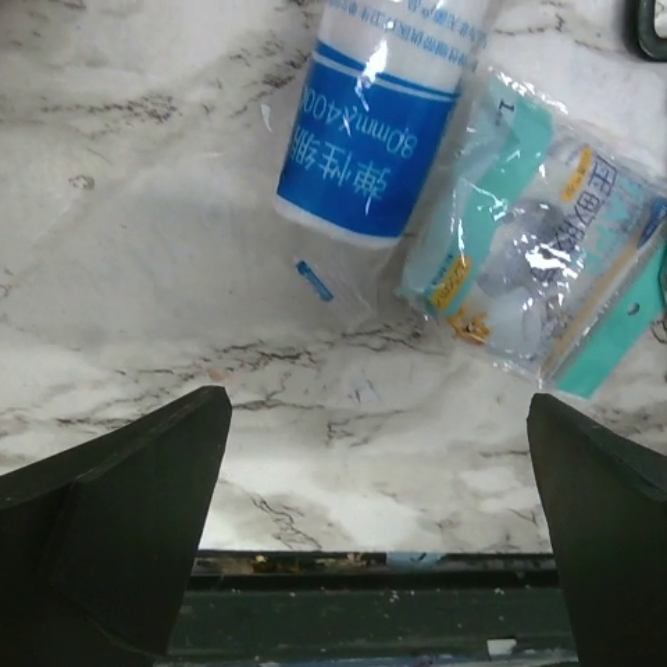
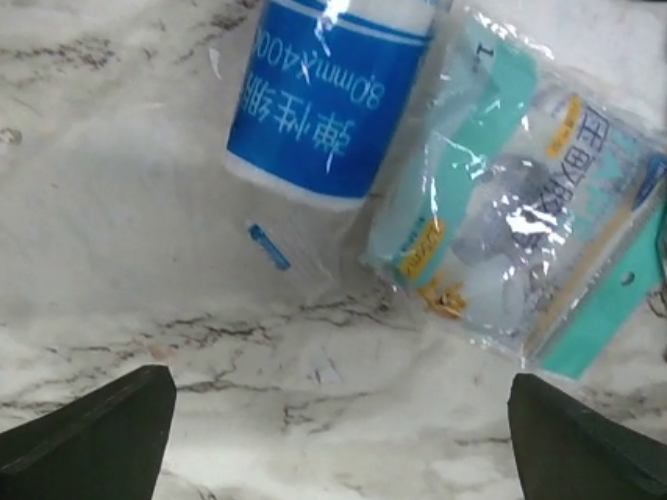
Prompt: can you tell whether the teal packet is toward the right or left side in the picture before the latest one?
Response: right

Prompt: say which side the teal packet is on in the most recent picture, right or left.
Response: right

